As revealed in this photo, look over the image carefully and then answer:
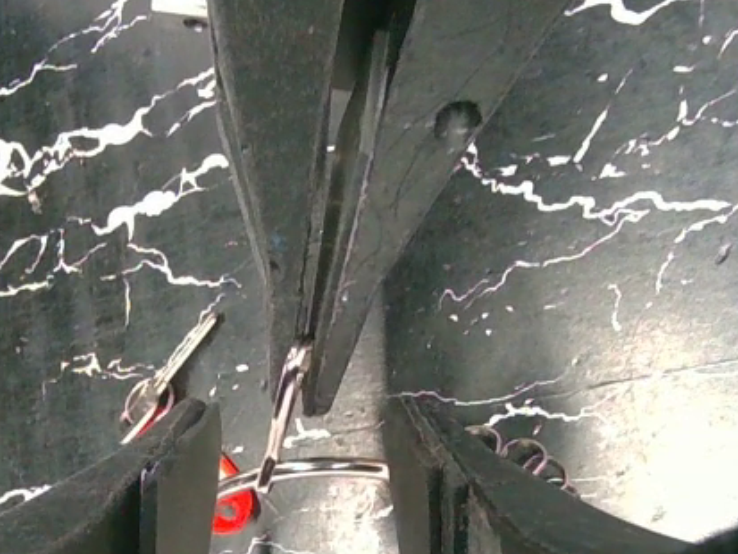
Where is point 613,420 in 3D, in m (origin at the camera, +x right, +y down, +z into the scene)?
(0.069, 0.041, 0.202)

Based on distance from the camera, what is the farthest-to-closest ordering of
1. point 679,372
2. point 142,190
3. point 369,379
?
point 142,190, point 369,379, point 679,372

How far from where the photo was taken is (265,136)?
11.8cm

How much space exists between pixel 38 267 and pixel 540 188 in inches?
7.31

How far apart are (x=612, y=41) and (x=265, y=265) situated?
14.4 cm

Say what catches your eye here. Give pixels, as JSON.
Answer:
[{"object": "keyring", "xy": [304, 467]}]

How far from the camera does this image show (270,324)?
0.147 m

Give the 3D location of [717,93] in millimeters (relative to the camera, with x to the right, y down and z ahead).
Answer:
(100, -52, 212)

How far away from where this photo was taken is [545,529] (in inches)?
3.03

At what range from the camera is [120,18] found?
27.4cm

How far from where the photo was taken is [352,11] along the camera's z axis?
11.8 centimetres

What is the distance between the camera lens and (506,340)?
213 mm

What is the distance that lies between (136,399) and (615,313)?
157 mm

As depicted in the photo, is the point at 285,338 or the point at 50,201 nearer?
the point at 285,338

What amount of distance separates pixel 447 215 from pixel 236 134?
0.382ft

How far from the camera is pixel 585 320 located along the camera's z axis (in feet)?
0.686

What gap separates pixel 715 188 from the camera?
0.679 feet

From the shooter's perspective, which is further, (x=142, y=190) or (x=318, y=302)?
(x=142, y=190)
